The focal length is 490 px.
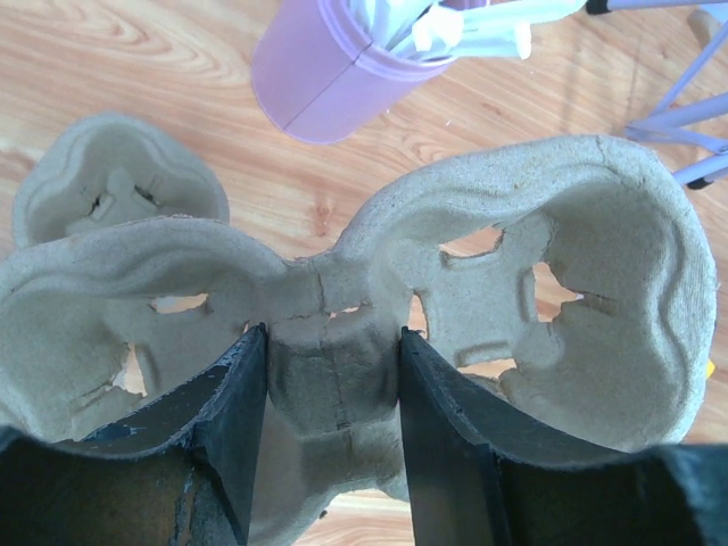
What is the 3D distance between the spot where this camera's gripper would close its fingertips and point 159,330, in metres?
0.06

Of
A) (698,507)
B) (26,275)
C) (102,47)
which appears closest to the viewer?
(698,507)

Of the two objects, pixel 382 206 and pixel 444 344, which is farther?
pixel 444 344

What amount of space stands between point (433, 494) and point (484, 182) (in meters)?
0.07

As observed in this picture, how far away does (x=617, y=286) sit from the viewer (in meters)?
0.15

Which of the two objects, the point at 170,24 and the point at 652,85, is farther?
the point at 652,85

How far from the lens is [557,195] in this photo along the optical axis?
0.450ft

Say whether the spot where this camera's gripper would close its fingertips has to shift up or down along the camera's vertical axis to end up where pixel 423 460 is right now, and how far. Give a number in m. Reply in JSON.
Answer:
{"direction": "down", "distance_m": 0.020}

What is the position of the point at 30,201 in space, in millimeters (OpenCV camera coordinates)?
(-180, -38, 254)

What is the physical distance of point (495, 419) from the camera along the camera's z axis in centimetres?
8.2

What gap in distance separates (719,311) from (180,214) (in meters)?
0.68

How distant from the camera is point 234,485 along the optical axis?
0.09 meters

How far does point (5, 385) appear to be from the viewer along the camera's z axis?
13.4 cm

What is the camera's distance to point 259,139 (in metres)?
0.39

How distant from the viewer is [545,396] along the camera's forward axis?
165mm

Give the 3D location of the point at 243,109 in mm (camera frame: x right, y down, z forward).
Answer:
(-94, -128, 381)

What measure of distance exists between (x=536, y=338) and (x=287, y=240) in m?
0.26

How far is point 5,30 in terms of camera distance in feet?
1.02

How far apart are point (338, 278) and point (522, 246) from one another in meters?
0.06

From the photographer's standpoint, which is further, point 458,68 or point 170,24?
point 458,68

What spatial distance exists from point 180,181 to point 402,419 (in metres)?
0.23

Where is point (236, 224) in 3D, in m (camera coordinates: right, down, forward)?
(-0.099, -0.037, 0.376)

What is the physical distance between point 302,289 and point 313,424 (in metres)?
0.04

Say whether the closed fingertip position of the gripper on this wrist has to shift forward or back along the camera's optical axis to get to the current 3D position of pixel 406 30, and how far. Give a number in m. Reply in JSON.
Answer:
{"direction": "forward", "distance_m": 0.096}

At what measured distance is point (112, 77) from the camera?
1.113 feet

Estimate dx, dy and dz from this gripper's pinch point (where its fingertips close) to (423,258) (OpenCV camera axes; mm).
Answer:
(27, -23, 3)

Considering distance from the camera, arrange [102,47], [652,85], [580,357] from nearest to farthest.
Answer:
[580,357]
[102,47]
[652,85]
